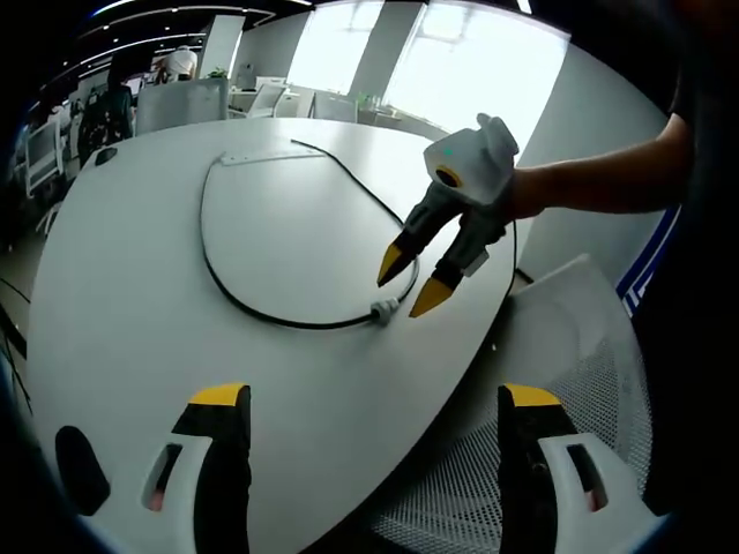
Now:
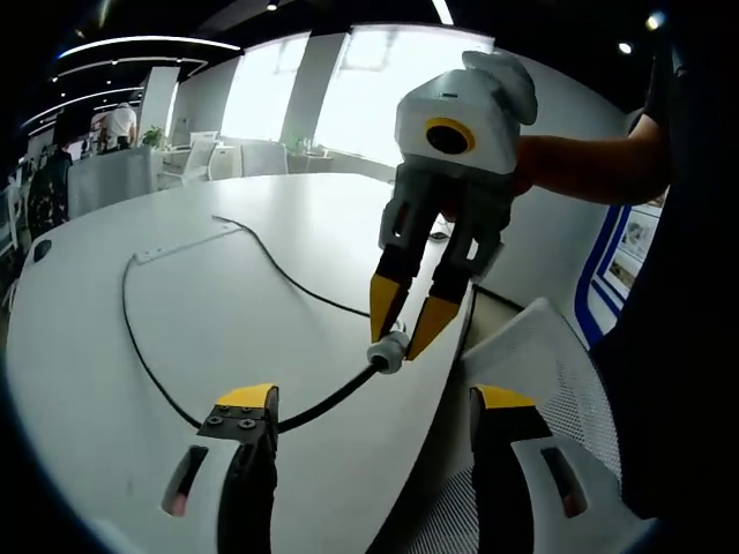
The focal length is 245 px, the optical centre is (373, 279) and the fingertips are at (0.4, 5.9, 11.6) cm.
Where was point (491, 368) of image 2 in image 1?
[536, 308]
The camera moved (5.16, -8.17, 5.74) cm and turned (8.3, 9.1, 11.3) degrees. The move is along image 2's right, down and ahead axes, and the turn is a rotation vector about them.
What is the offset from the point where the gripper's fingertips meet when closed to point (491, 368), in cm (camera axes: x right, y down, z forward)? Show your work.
Same point in image 1: (536, 308)
Lens distortion: too large to triangulate
Depth by eye ~ 30.6 cm
Right of the camera ~ 16.9 cm
Down from the camera ~ 12.8 cm
Offset = (right, down, depth) - fingertips = (16.9, 12.8, 30.6) - (0.4, 5.9, 11.6) = (16.5, 6.9, 19.0) cm
Would closing now pinch that exact spot? no
